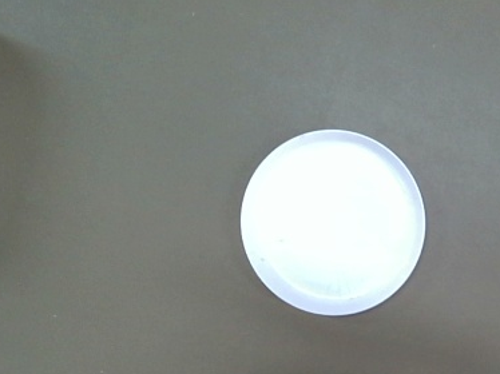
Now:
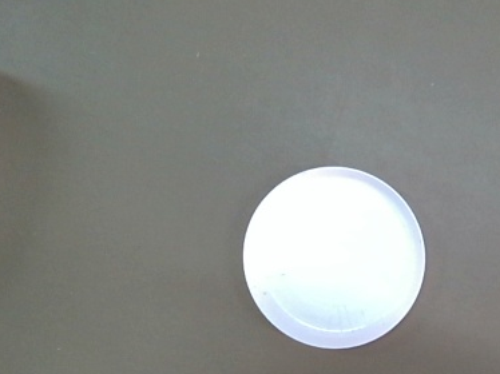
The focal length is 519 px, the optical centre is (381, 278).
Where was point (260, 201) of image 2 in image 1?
[257, 165]
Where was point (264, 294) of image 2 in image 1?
[262, 260]
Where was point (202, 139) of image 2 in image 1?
[198, 102]
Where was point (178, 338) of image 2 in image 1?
[175, 305]
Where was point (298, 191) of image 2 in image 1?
[297, 155]
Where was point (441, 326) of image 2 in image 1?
[441, 293]
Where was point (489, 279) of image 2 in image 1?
[490, 246]
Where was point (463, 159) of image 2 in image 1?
[464, 123]
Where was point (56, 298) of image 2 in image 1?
[52, 264]
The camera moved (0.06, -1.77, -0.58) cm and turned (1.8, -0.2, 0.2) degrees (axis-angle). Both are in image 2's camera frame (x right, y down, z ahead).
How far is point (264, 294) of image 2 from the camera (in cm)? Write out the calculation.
In image 1: (262, 260)
Lens distortion: small
With the camera's turn undone = (262, 260) rotated by (-1.8, 0.2, -0.2) degrees = (264, 277)
Shift in y = 277 - 294 = -17 px
Pixels from centre = 277 - 278 = -1 px
Depth = (focal length * move down - pixels from centre * move ahead) / shift = (519 * (-1.77) - (-1) * (-0.58)) / (-17) = (-918.63 - 0.58) / (-17) = -919.21 / (-17) = 54.1 cm
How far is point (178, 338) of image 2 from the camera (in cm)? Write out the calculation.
In image 1: (175, 305)
Lens distortion: small
With the camera's turn undone = (175, 305) rotated by (-1.8, 0.2, -0.2) degrees = (177, 322)
Shift in y = 322 - 338 = -16 px
Pixels from centre = 322 - 278 = 44 px
Depth = (focal length * move down - pixels from centre * move ahead) / shift = (519 * (-1.77) - 44 * (-0.58)) / (-16) = (-918.63 - (-25.52)) / (-16) = -893.11 / (-16) = 55.8 cm
